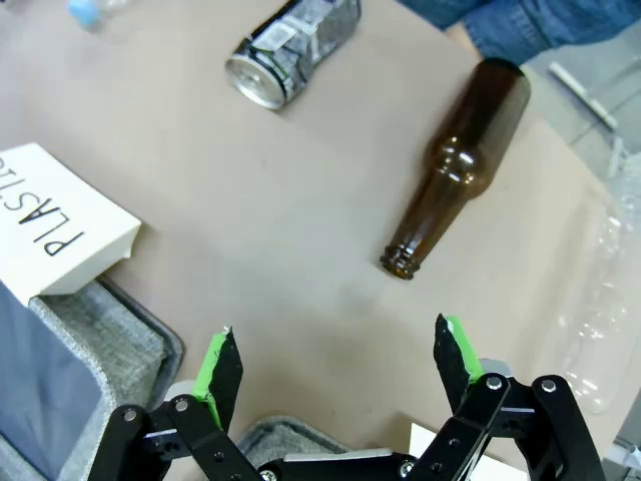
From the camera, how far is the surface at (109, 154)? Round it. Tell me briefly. About 0.24 m from the camera.
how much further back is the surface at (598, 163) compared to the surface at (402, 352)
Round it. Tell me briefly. I'd say 0.94 m.
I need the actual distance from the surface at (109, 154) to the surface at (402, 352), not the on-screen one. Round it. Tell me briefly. About 0.27 m apart.
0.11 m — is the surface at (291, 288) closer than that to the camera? No.
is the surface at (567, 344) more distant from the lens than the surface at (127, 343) Yes.
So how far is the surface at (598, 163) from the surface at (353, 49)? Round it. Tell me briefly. 1.47 m or so.
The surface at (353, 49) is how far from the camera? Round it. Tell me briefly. 0.28 m or so.
